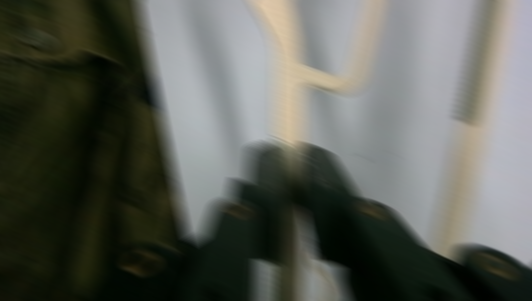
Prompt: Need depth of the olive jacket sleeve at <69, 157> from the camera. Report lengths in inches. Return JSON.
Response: {"value_in": 7.5}

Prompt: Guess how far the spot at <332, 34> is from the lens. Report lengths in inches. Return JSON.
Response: {"value_in": 7.0}

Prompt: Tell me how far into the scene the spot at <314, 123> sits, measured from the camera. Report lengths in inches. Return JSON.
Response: {"value_in": 6.9}

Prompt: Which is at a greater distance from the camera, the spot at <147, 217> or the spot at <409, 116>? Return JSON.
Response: {"value": "spot at <147, 217>"}

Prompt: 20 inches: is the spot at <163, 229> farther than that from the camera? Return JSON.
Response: {"value": false}

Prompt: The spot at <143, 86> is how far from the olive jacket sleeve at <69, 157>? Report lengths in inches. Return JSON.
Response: {"value_in": 3.4}

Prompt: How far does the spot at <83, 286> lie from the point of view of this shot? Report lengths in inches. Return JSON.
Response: {"value_in": 9.0}

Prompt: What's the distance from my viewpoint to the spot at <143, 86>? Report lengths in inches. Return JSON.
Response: {"value_in": 9.5}

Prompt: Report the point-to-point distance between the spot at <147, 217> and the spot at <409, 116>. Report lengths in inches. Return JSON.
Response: {"value_in": 8.8}

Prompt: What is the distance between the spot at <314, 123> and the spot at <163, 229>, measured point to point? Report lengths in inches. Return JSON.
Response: {"value_in": 6.4}

